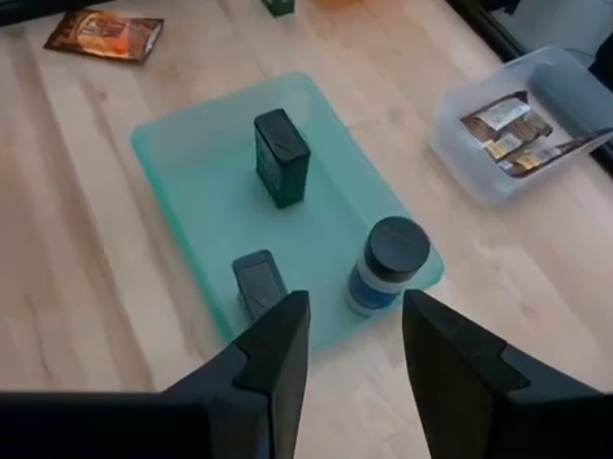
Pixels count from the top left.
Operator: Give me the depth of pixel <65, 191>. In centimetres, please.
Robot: Somewhere near 42.3 centimetres.
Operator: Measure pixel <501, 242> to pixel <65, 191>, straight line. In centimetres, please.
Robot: approx 44.6 centimetres
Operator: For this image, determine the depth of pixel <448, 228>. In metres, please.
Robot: The depth is 0.436 metres.
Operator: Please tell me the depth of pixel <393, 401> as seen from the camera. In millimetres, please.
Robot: About 356 millimetres.
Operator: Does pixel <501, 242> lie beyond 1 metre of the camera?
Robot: no
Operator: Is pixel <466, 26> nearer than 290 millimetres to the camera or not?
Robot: no
